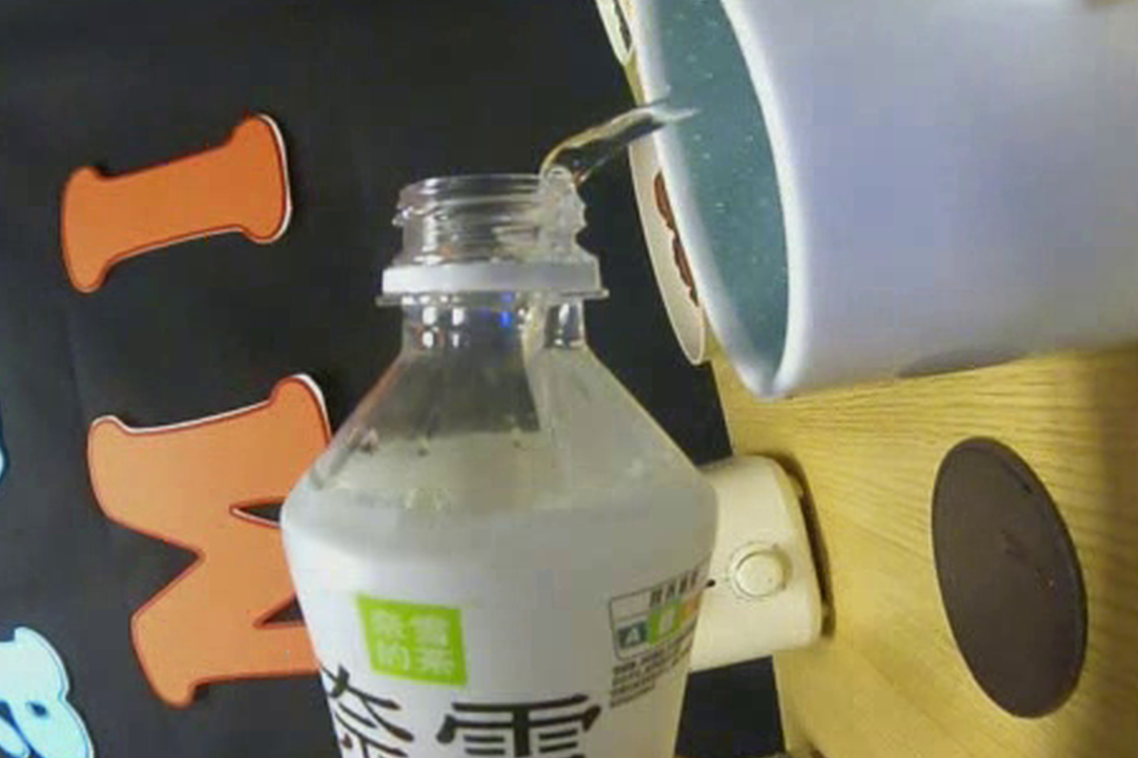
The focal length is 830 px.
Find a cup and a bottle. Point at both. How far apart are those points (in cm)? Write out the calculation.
Cup: at (1018, 137), depth ≈ 7.2 cm
Bottle: at (499, 666), depth ≈ 9.1 cm
Offset in the image plane ≈ 8.8 cm
Depth offset = 9.1 - 7.2 = 1.9 cm
Total distance = sqrt(offset in the image plane^2 + depth offset^2) = sqrt(8.8^2 + 1.9^2) = 9.0 cm
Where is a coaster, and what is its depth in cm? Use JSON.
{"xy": [1010, 577], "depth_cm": 20.5}
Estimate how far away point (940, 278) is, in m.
0.083
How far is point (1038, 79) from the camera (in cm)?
6.9
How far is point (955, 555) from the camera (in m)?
0.242
